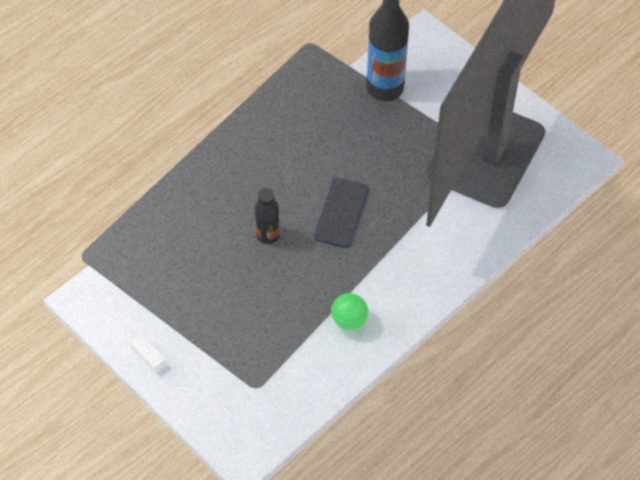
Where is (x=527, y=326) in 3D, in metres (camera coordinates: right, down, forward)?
(0.479, 0.200, 3.492)

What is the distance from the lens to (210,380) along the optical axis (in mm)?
2645

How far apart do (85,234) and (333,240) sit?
3.336ft

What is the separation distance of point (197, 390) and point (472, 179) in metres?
0.667

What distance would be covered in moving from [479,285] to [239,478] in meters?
0.570

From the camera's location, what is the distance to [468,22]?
3.983 meters

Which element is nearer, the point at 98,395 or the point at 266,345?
the point at 266,345

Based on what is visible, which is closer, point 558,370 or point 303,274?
point 303,274

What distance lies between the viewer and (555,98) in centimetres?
384.9

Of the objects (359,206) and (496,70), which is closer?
(496,70)

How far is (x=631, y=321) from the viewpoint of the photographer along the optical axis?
350.0cm

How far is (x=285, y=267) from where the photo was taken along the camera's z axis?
2767 mm

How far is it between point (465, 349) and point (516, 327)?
0.439ft

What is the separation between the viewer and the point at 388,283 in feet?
9.034

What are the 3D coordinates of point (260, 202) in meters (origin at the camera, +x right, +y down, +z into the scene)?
(-0.106, -0.067, 2.697)

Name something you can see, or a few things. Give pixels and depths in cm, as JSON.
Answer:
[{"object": "bottle", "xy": [267, 217], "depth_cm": 271.8}, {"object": "monitor", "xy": [492, 107], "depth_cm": 274.2}]

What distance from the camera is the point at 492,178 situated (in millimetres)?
2864

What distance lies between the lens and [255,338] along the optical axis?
268.8cm
